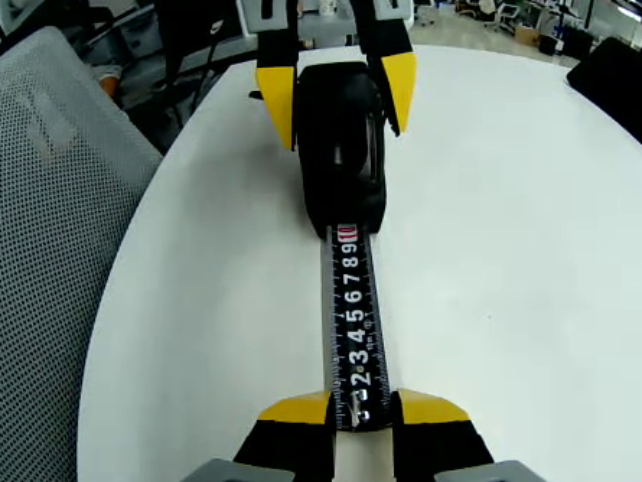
From the lens, the blade at x=357, y=342 is about 0.129 metres away.
In the real scene, the case at x=341, y=155 and the blade at x=357, y=342 are separated by 0.087 metres, point to point.
In terms of distance to the camera, between the case at x=341, y=155 and the surface at x=175, y=298 the larger belongs to the surface at x=175, y=298.
The estimated depth of the surface at x=403, y=273 from the camera is 0.157 metres.
The camera's distance to the surface at x=437, y=194 comes out to 0.192 metres.
Measured from the camera, the surface at x=136, y=235 is 0.204 metres away.
Measured from the camera, the surface at x=175, y=214 sits behind the surface at x=436, y=207 by 0.028 metres.
